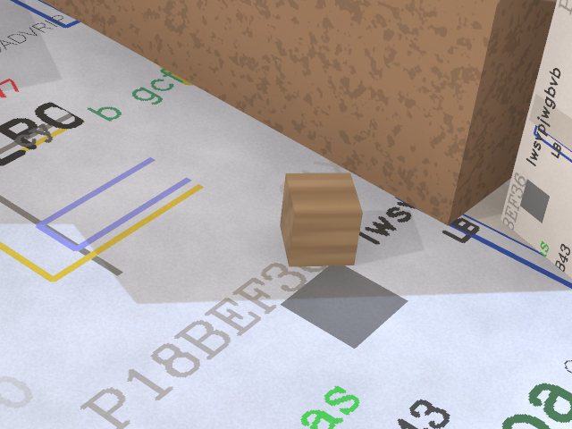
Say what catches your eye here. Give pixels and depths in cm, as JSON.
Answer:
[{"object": "block", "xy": [320, 219], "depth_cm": 33.7}]

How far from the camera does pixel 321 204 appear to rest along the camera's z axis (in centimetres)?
33.9

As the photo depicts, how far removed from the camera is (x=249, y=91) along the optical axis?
1.326ft

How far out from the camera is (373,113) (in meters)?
0.37

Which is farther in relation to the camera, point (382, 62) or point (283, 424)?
point (382, 62)

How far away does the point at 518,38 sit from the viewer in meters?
0.34

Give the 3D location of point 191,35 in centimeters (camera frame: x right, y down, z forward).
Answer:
(-3.3, -6.3, 41.2)

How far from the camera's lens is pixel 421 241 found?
36.2 cm

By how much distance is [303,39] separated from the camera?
377 mm

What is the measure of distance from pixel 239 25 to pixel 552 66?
0.367ft

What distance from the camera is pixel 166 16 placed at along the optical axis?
16.40 inches

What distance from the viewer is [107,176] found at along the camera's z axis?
1.226 ft

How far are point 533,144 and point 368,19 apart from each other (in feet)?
0.20

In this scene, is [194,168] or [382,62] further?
[194,168]

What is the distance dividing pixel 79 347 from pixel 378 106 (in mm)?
123

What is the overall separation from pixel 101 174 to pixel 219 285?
6.4 cm

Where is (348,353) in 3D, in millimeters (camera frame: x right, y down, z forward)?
(17, 38, 319)
